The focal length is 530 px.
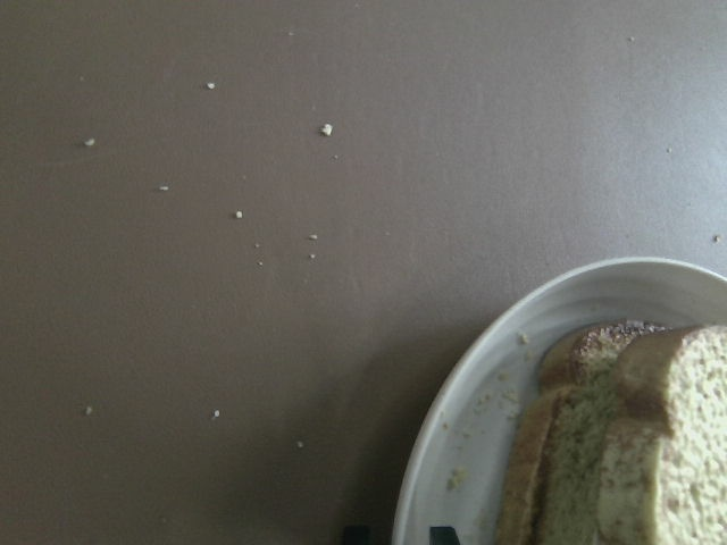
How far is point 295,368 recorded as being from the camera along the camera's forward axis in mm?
167

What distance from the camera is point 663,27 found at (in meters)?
0.247

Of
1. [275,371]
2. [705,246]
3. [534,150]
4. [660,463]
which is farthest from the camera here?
[705,246]

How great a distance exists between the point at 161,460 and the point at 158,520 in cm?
1.6

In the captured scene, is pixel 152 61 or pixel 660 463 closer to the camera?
pixel 660 463

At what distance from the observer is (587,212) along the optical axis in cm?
21.4

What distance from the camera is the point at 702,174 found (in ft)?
0.784

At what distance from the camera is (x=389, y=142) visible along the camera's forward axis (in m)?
0.191

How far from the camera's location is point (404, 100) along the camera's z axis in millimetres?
196

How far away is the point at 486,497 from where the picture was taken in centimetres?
17.5

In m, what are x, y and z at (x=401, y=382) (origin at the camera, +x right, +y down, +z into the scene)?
(0.013, 0.036, 0.177)

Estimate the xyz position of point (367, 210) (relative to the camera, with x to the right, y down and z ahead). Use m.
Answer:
(0.001, -0.023, 0.184)

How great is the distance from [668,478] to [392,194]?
0.389 feet

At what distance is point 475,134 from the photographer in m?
0.203

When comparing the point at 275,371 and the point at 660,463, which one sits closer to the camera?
the point at 660,463

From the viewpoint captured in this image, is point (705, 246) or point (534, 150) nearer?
point (534, 150)

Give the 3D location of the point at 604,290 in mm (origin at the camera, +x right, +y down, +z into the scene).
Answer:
(88, 5, 193)

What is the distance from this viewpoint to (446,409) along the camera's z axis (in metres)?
0.174

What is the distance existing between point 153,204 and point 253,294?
4.1cm

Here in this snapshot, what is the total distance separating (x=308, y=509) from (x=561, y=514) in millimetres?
75

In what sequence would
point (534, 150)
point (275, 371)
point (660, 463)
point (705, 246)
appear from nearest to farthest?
1. point (660, 463)
2. point (275, 371)
3. point (534, 150)
4. point (705, 246)

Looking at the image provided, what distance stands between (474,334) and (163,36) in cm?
14.5
